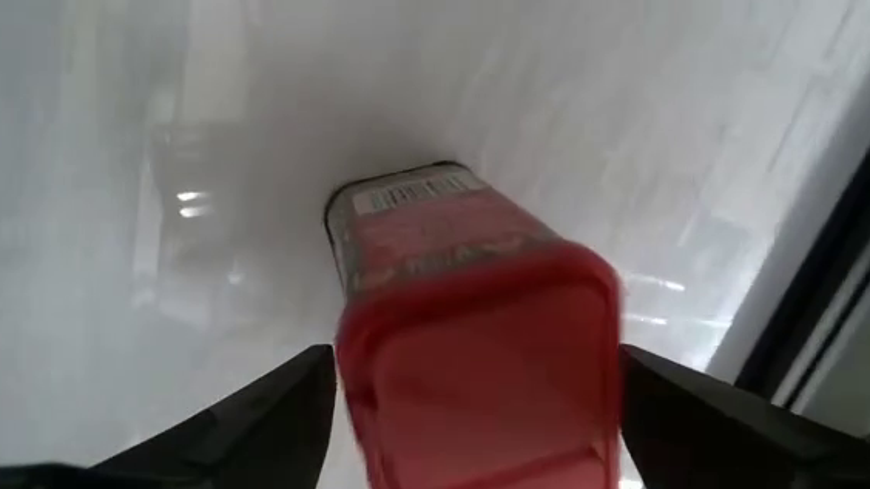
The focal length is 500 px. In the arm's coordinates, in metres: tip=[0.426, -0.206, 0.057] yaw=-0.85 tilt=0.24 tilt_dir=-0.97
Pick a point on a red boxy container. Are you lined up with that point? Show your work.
Red boxy container: pixel (460, 330)
Going straight down, the gripper lands at: (478, 365)
Error right in the picture ~ -0.011 m
Error up in the picture ~ 0.021 m
Picture right, in the arm's axes = (cos(yaw), sin(yaw)) = (cos(-0.85), sin(-0.85)) = (0.660, -0.751)
Picture up, in the arm's axes = (-sin(yaw), cos(yaw)) = (0.751, 0.660)
Move = error right * picture right + error up * picture up = -0.011 * (0.660, -0.751) + 0.021 * (0.751, 0.660) = (0.009, 0.022) m
New position = tip + move = (0.426, -0.206) + (0.009, 0.022) = (0.435, -0.184) m
Distance to move = sqrt(0.009**2 + 0.022**2) = 0.024 m
Lined up (within 0.02 m)? 0.024 >= 0.02, so no
